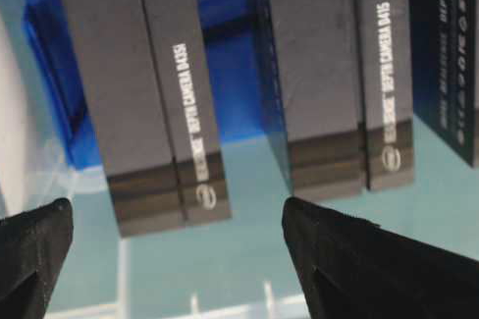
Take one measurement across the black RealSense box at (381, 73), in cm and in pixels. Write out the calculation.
Physical size: about 2.0 cm
Endpoints: (360, 74), (410, 72)
Apparent size = sqrt((410 - 360)^2 + (74 - 72)^2) = 50 px
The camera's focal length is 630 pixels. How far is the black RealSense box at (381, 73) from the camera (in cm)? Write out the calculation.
Distance = focal length * physical size / apparent size = 630 * 2.0 / 50 = 25.2 cm
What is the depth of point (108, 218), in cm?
32.2
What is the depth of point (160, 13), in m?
0.242
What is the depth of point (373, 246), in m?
0.119
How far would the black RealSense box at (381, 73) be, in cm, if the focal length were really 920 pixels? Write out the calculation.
Distance = focal length * physical size / apparent size = 920 * 2.0 / 50 = 36.8 cm
